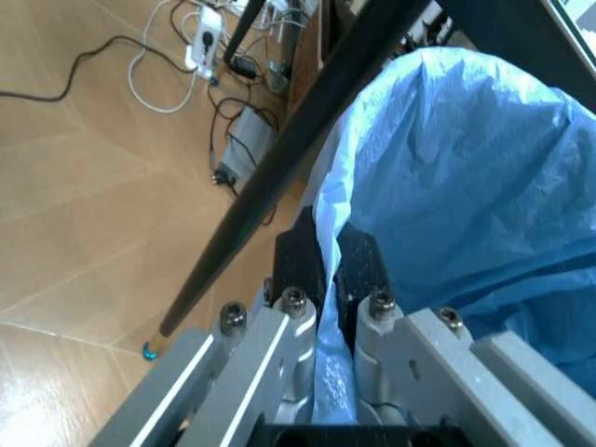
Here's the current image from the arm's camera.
depth of the blue bag at (466, 186): 18.5 cm
measured distance the blue bag at (466, 186) to the surface at (172, 247): 78.2 cm
depth of the surface at (81, 271): 68.2 cm
the surface at (126, 304) distance to camera: 70.8 cm
the surface at (172, 247) depth: 82.5 cm
